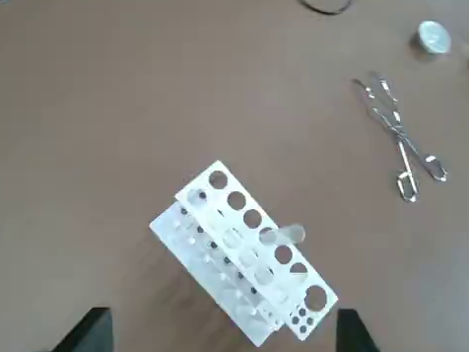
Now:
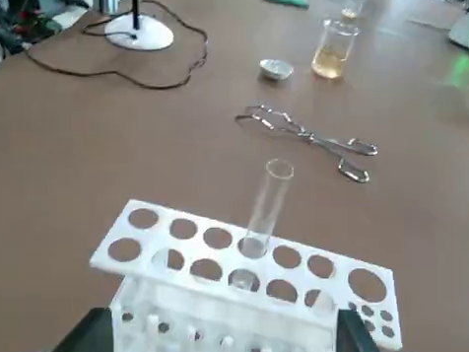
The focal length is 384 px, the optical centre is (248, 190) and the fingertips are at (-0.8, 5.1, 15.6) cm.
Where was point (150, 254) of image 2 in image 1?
[208, 209]
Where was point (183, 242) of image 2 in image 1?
[231, 210]
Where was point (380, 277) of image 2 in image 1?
[327, 298]
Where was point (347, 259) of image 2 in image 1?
[317, 276]
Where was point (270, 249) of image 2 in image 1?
[277, 244]
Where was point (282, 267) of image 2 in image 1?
[275, 259]
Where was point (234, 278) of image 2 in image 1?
[244, 251]
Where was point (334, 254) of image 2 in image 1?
[312, 268]
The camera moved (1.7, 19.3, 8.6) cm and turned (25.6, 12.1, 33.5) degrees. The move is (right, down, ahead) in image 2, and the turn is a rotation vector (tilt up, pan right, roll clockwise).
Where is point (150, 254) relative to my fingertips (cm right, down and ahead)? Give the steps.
In image 1: (208, 209)
Lens distortion: small
With the camera's turn undone = (208, 209) rotated by (-25.6, -12.1, -33.5) degrees = (191, 443)
Parallax in y = 443 - 254 = 189 px
Pixels from centre = 443 - 190 = 253 px
Depth = (focal length * move down - pixels from centre * move ahead) / parallax = (384 * 19.3 - 253 * 8.6) / 189 = (7411.2 - 2175.8) / 189 = 5235.4 / 189 = 27.7 cm
Right of the camera = (x - centre x) * depth / focal length = (150 - 248) * 27.7 / 384 = -7.1 cm
Down from the camera = (y - centre y) * depth / focal length = (254 - 190) * 27.7 / 384 = 4.6 cm
From the fingertips = (right, down, depth) - fingertips = (-7.1, 4.6, 27.7) - (-0.8, 5.1, 15.6) = (-6.3, -0.5, 12.1) cm
Between the fingers? no
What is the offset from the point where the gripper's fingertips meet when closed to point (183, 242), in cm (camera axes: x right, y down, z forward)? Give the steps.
In image 1: (231, 210)
Lens distortion: small
With the camera's turn undone = (231, 210) rotated by (-25.6, -12.1, -33.5) degrees = (215, 426)
Parallax in y = 426 - 242 = 184 px
Pixels from centre = 426 - 190 = 236 px
Depth = (focal length * move down - pixels from centre * move ahead) / parallax = (384 * 19.3 - 236 * 8.6) / 184 = (7411.2 - 2029.6) / 184 = 5381.6 / 184 = 29.2 cm
Right of the camera = (x - centre x) * depth / focal length = (183 - 248) * 29.2 / 384 = -4.9 cm
Down from the camera = (y - centre y) * depth / focal length = (242 - 190) * 29.2 / 384 = 4.0 cm
From the fingertips = (right, down, depth) - fingertips = (-4.9, 4.0, 29.2) - (-0.8, 5.1, 15.6) = (-4.1, -1.1, 13.6) cm
Between the fingers? no
